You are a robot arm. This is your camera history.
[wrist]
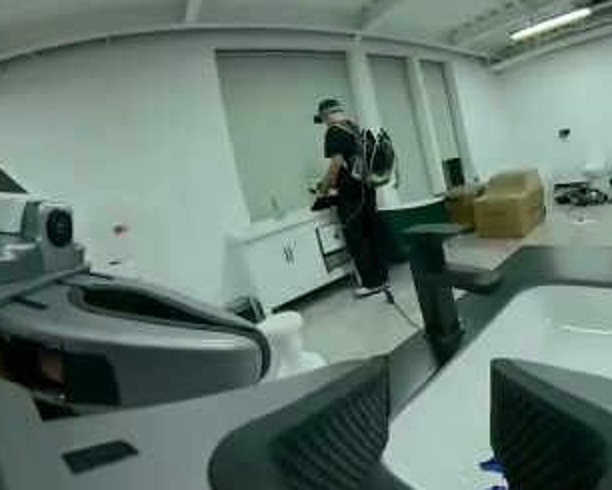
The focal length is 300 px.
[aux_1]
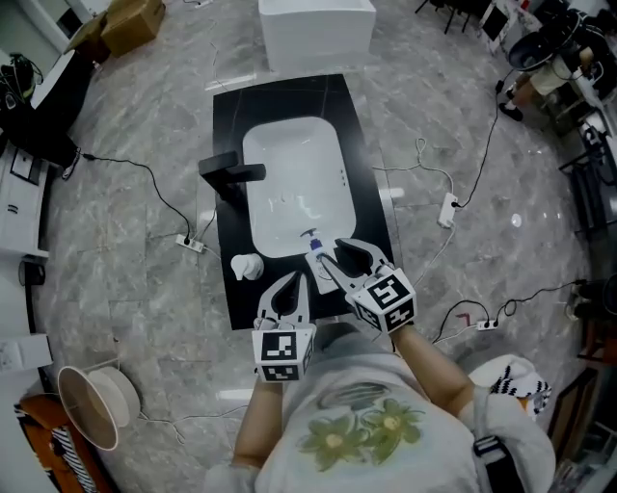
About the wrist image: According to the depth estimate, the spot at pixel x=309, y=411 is 0.08 m from the camera.
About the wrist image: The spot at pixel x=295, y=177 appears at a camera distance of 3.35 m.
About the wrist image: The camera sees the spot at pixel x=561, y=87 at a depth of 3.29 m.
